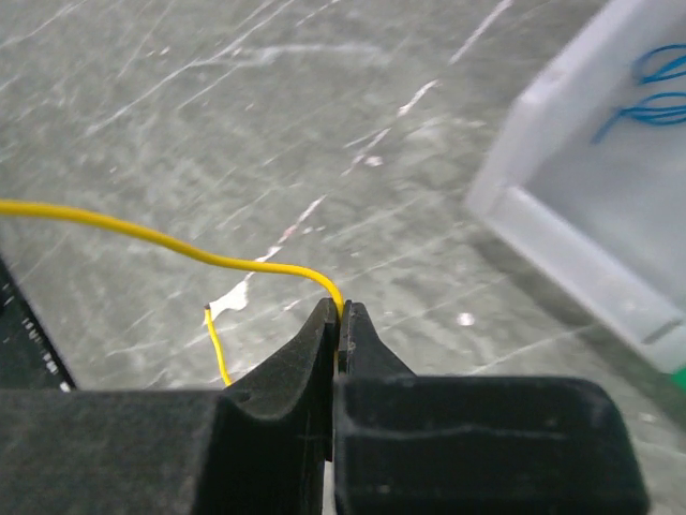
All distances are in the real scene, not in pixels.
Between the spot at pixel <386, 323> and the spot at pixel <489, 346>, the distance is 6cm.
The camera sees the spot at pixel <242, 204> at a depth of 32cm.
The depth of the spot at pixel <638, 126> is 24cm.
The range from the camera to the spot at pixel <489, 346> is 25cm.
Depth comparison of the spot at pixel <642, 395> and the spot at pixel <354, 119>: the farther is the spot at pixel <354, 119>.
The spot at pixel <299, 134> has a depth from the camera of 32cm.
